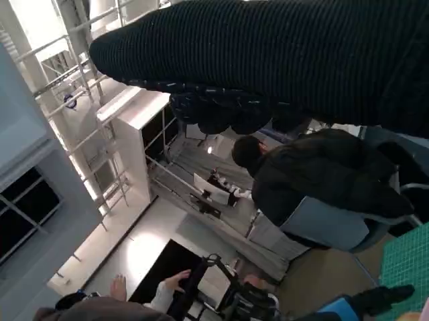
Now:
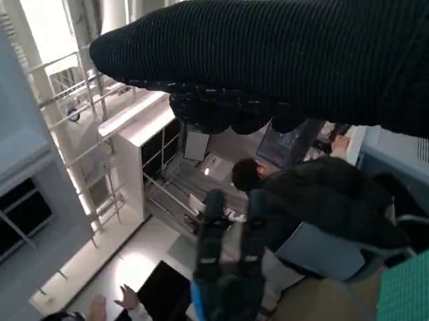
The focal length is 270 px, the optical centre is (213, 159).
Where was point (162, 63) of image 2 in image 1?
on the gripper
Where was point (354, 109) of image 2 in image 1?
on the gripper
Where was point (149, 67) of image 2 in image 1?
on the gripper
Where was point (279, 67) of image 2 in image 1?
on the gripper
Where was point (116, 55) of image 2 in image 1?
on the gripper
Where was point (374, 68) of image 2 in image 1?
on the gripper
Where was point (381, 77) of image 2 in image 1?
on the gripper
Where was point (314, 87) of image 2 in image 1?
on the gripper
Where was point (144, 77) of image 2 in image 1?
on the gripper
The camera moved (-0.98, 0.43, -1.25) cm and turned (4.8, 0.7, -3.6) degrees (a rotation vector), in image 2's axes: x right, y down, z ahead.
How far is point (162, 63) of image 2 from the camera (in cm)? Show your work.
In image 1: it moves with the camera, so can't triangulate
Estimated depth: about 6.8 cm
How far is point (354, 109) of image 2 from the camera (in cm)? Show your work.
In image 1: it moves with the camera, so can't triangulate
Estimated depth: about 5.5 cm
